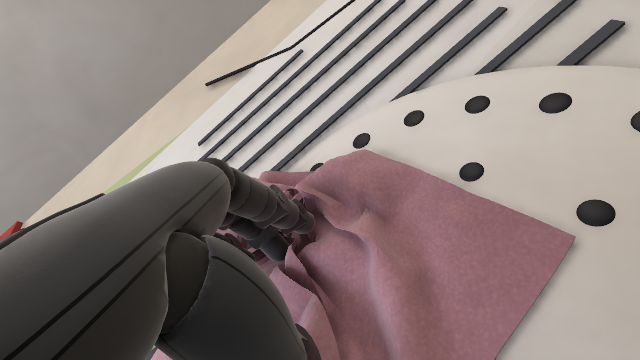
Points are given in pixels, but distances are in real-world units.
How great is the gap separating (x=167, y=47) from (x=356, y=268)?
1.453 meters

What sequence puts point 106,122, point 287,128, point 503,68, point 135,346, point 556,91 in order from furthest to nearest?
point 106,122, point 287,128, point 503,68, point 556,91, point 135,346

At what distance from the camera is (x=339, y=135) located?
0.278 meters

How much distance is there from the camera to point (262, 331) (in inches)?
3.40

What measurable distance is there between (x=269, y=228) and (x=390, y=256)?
7.4cm

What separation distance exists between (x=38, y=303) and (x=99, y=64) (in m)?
1.580

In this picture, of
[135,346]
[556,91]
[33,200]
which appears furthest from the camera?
[33,200]

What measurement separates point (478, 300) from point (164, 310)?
134 mm

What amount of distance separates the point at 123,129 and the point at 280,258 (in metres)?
1.558

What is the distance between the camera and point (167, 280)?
76mm

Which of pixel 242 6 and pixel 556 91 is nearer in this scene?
pixel 556 91

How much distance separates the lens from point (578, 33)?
0.218 meters

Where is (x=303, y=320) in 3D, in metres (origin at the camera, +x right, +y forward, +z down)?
(-0.008, 0.172, 0.072)

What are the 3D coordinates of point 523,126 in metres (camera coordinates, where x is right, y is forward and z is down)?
(0.115, 0.189, -0.030)

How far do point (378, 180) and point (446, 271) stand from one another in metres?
0.068

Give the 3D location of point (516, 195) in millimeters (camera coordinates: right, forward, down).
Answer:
(100, 170, 8)

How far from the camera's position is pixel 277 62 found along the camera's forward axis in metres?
0.466

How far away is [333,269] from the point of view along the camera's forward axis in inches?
7.67

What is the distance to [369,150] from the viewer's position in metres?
0.248

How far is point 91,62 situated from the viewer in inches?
51.32

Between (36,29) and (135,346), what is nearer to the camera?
(135,346)

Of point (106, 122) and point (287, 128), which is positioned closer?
point (287, 128)

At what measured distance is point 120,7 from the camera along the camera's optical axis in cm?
123.3
